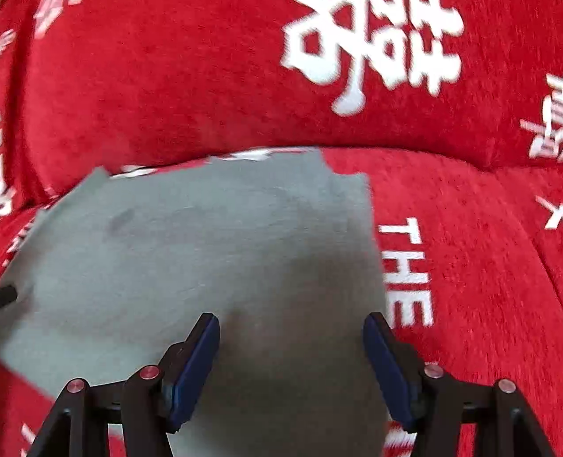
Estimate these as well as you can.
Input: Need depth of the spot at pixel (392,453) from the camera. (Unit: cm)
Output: around 9.4 centimetres
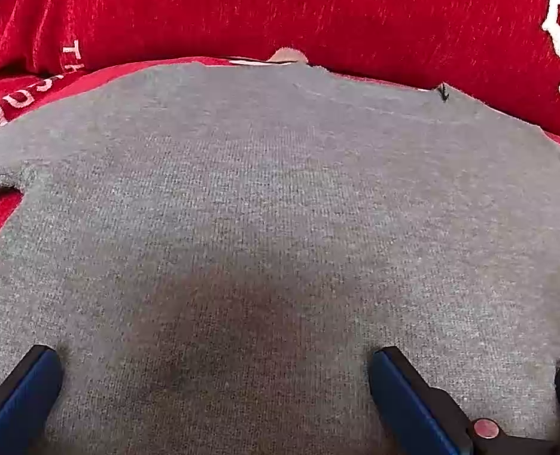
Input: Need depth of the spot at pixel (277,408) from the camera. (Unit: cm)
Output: around 9.8 centimetres
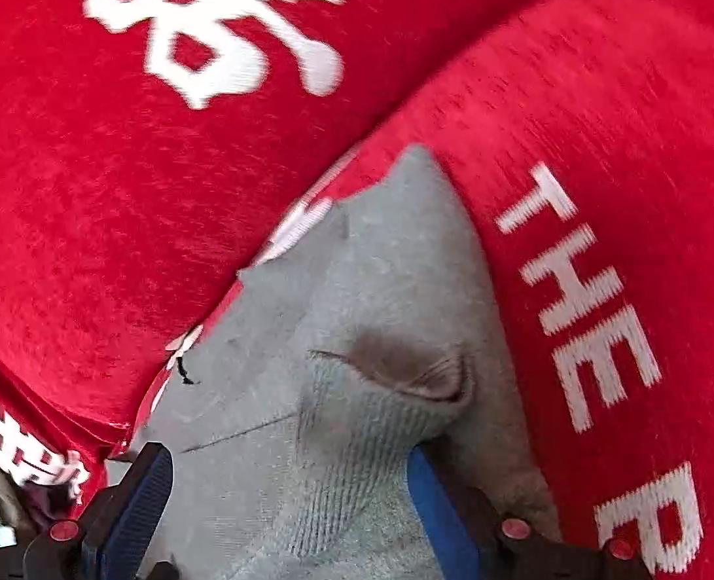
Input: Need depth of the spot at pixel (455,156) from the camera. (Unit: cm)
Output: around 20.0 centimetres
